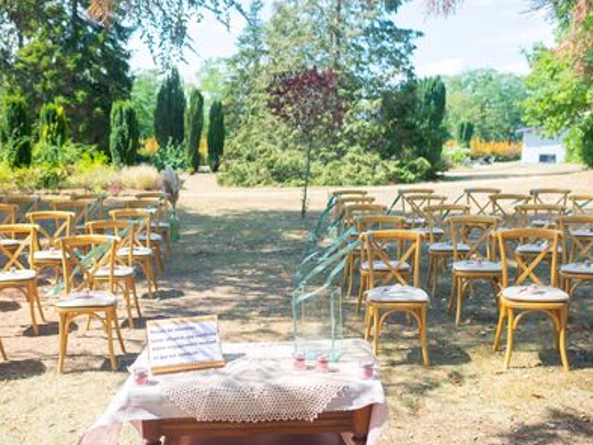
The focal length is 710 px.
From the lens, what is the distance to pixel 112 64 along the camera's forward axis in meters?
32.0

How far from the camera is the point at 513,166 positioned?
48218 mm

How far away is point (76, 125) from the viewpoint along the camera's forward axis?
31.3 meters

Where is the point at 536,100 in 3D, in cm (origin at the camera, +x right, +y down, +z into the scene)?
(963, -491, 2936)

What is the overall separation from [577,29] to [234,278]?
5.29 meters

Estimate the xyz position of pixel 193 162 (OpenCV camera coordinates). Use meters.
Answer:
(-4.93, -2.88, 33.67)

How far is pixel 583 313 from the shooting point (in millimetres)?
7181

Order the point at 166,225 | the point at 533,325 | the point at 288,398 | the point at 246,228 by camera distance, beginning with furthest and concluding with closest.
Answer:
the point at 246,228 → the point at 166,225 → the point at 533,325 → the point at 288,398

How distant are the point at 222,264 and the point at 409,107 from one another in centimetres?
1861

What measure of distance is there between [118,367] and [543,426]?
10.2 feet

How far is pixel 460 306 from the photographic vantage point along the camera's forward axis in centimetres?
721

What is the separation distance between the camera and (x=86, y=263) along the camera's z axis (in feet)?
20.6

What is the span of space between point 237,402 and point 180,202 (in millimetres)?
15928

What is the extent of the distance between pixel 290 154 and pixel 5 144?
1025cm

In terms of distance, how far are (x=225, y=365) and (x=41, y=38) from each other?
30206 mm

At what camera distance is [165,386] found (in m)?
2.62

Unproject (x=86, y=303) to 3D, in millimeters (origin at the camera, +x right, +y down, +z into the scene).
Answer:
(-1607, 624, 5310)

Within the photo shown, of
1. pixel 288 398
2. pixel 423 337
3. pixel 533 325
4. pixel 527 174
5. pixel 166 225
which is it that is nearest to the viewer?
pixel 288 398

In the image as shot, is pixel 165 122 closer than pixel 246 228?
No

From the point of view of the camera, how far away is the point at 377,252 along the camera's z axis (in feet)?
21.1

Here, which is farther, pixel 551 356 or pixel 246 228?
pixel 246 228

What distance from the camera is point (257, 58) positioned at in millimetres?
30309

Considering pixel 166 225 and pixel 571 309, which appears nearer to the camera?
pixel 571 309
